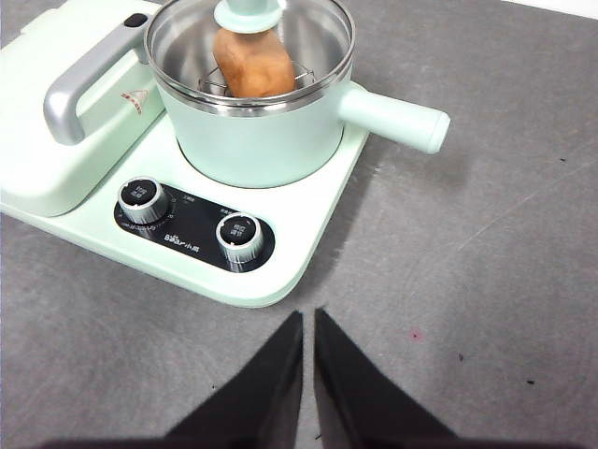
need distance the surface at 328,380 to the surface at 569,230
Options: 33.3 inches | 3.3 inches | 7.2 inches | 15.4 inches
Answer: 15.4 inches
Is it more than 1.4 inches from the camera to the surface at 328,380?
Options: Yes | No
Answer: Yes
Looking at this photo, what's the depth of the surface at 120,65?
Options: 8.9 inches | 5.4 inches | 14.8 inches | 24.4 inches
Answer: 14.8 inches
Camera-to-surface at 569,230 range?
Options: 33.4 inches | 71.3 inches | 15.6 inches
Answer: 15.6 inches
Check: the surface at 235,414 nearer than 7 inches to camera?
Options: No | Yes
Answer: Yes
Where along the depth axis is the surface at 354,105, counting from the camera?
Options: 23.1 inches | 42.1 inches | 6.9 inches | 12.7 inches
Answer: 12.7 inches
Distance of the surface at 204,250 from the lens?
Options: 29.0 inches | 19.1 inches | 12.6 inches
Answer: 12.6 inches
